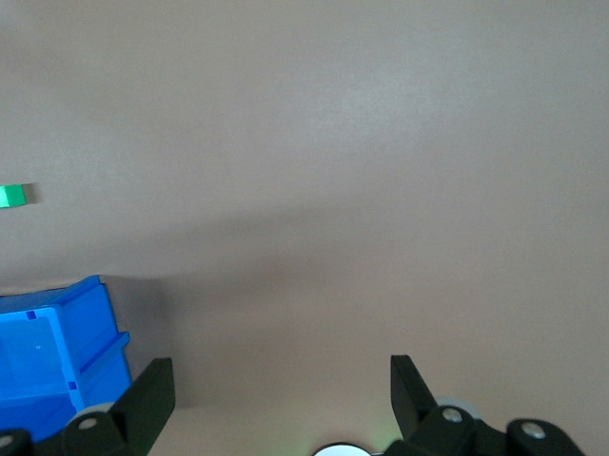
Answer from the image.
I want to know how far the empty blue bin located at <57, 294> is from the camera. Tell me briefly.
The depth is 60.4 cm.

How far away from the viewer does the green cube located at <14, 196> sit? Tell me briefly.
Roughly 60.2 cm from the viewpoint.

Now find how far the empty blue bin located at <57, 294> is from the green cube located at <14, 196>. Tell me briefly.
Roughly 17.8 cm.

